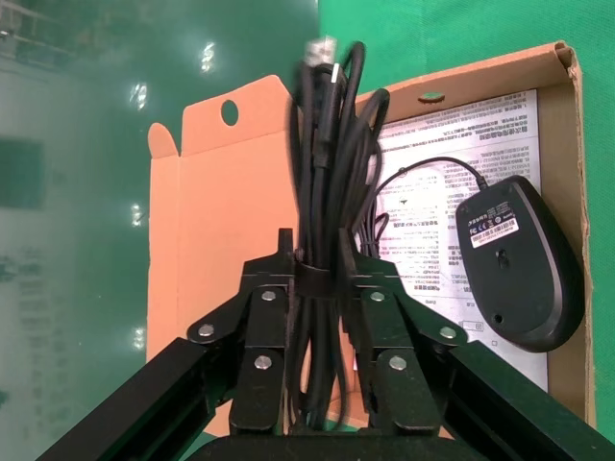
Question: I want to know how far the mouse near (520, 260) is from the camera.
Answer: The mouse near (520, 260) sits about 25.4 cm away.

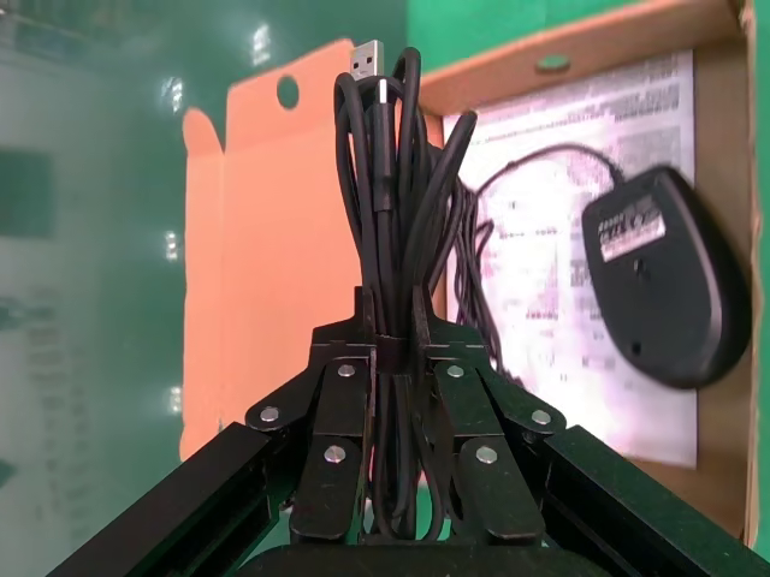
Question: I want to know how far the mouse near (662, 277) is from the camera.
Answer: The mouse near (662, 277) sits about 24.7 cm away.

